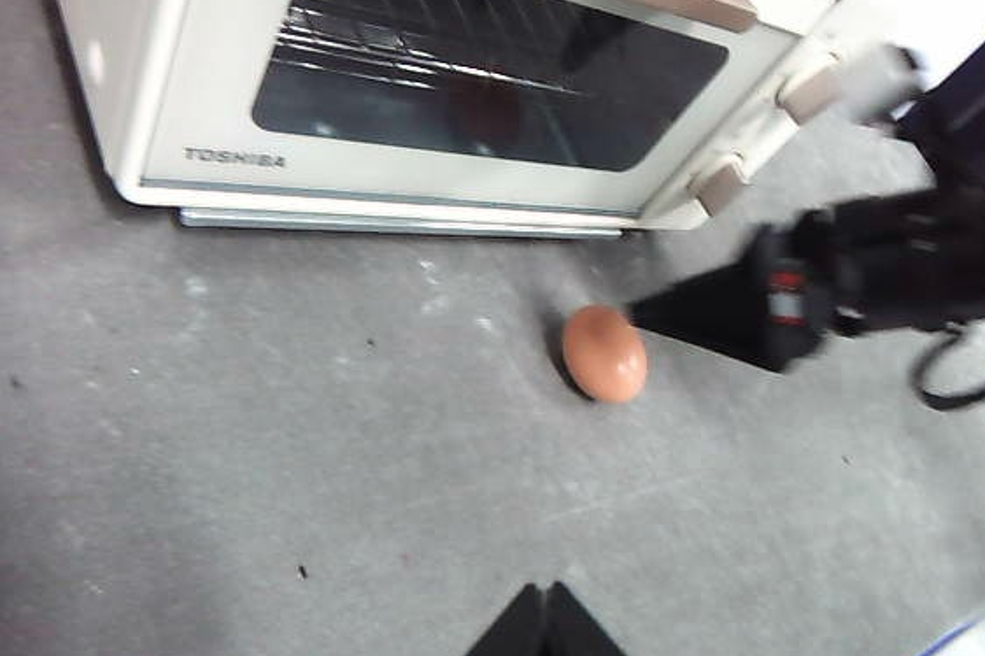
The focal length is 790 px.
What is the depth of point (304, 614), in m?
0.304
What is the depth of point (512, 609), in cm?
11.0
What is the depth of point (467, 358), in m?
0.415
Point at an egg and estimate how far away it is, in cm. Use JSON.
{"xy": [605, 351], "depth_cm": 43.4}
